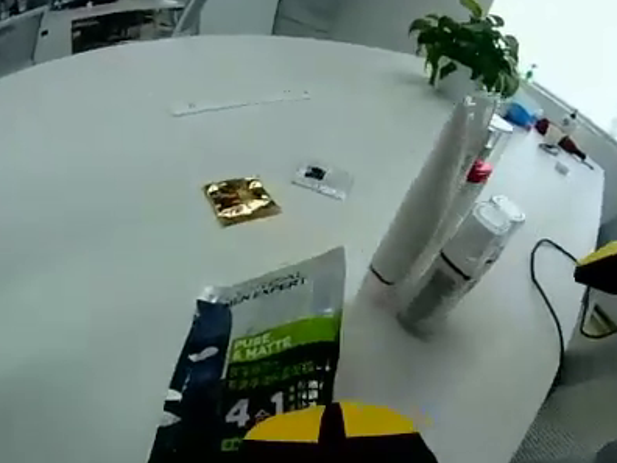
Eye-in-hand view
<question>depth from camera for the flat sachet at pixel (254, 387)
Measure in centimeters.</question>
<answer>Around 15 cm</answer>
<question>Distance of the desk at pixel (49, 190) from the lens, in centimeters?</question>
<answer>Around 28 cm</answer>
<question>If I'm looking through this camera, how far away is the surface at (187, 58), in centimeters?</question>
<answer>Around 68 cm</answer>
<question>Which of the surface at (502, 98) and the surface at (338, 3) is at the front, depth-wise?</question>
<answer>The surface at (502, 98)</answer>
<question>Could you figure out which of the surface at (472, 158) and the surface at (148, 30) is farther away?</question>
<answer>The surface at (148, 30)</answer>
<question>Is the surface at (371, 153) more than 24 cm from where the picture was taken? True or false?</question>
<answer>True</answer>
